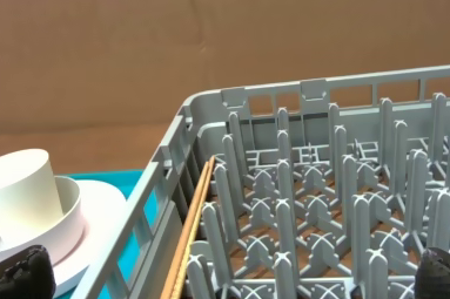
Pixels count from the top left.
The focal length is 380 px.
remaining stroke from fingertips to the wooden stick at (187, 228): 21.1cm.
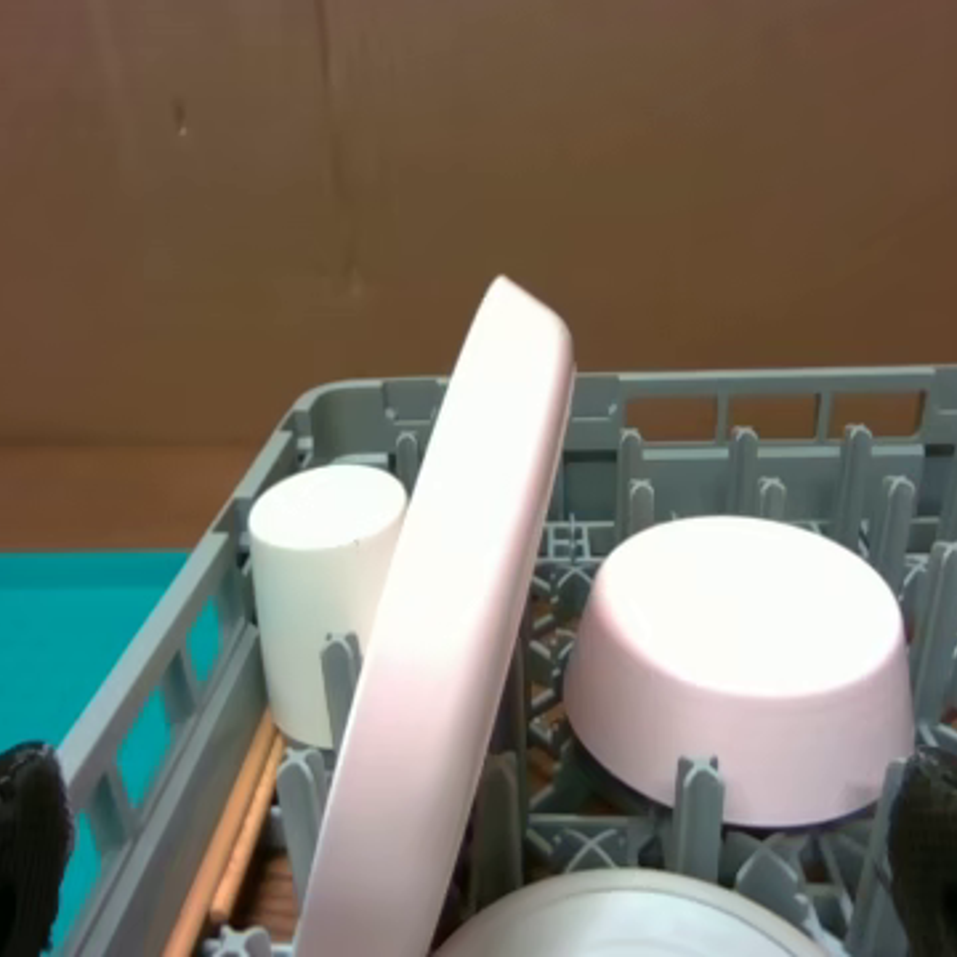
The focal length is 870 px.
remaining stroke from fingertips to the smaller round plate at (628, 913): 5.2cm.
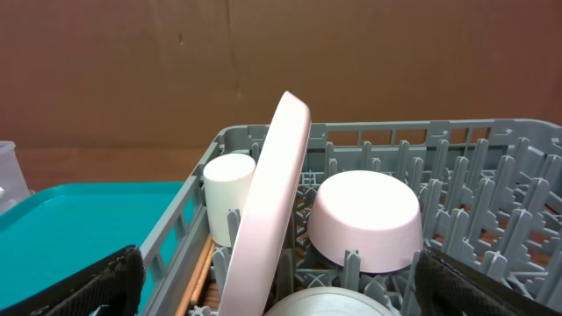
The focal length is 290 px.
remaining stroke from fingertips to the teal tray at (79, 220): 26.8cm.
